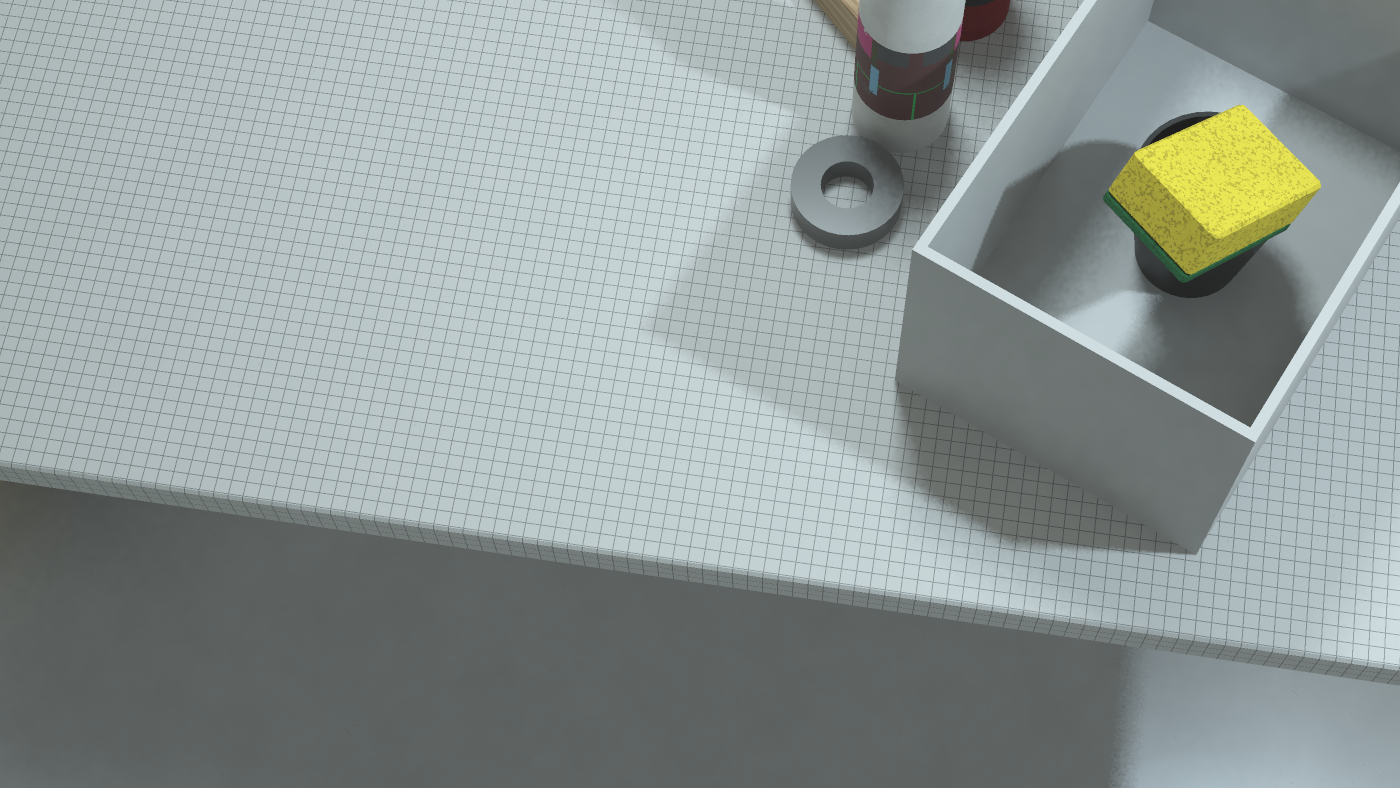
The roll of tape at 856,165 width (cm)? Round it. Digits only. 7
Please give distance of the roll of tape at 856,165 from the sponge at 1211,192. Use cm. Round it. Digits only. 25
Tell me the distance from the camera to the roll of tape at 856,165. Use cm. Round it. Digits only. 139
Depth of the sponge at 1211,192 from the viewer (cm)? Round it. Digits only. 122
